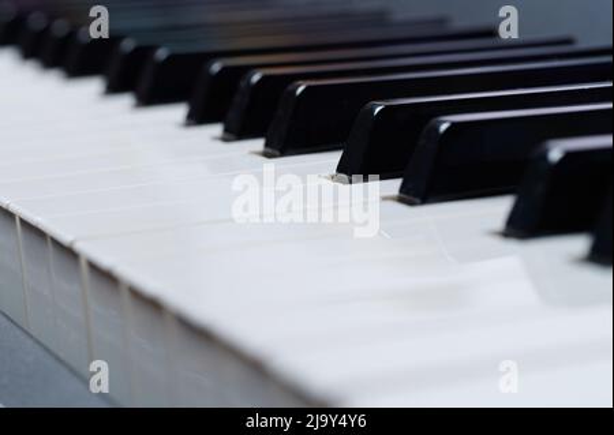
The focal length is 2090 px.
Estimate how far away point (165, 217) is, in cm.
34.1
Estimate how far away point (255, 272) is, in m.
0.306
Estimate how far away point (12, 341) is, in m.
0.357
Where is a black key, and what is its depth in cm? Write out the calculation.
Pixel: (235, 68)
Edges: (194, 93), (568, 38)
Size in the image = √((568 - 194)² + (93 - 38)²) = 378 px
Real size ≈ 8.0 cm
Depth = focal length × real size / size in the image = 2090 × 8.0 / 378 = 44.2 cm
